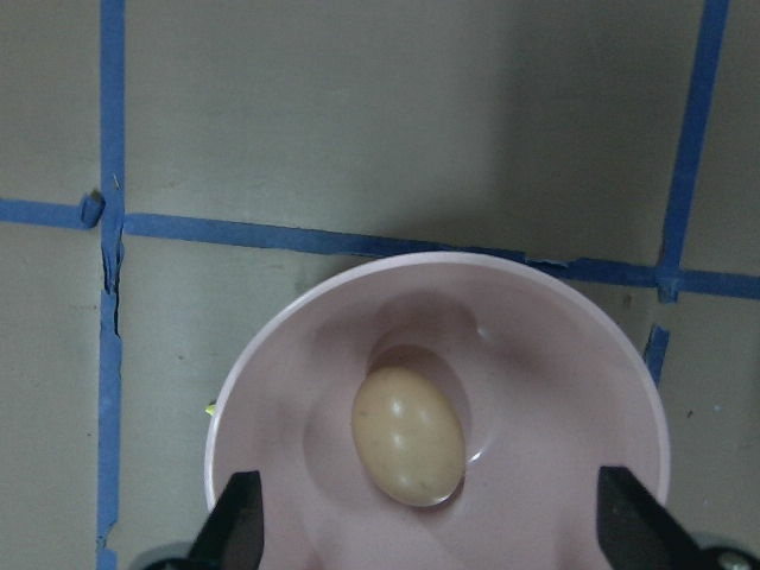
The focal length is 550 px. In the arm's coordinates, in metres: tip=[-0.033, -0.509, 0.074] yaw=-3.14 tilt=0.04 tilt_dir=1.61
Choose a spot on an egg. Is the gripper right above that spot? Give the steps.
Egg: pixel (405, 422)
Going straight down, the gripper lands at: (416, 416)
Gap right in the picture ~ -0.005 m
Gap up in the picture ~ -0.002 m
Picture right, in the arm's axes = (cos(yaw), sin(yaw)) = (cos(-3.14), sin(-3.14)) = (-1.000, -0.002)
Picture up, in the arm's axes = (-sin(yaw), cos(yaw)) = (0.002, -1.000)
Move = gap right * picture right + gap up * picture up = -0.005 * (-1.000, -0.002) + (-0.002) * (0.002, -1.000) = (0.005, 0.002) m
New position = tip + move = (-0.033, -0.509) + (0.005, 0.002) = (-0.028, -0.507) m
Distance to move = sqrt(0.005**2 + 0.002**2) = 0.005 m
Lined up (within 0.02 m)? 0.005 < 0.02, so yes
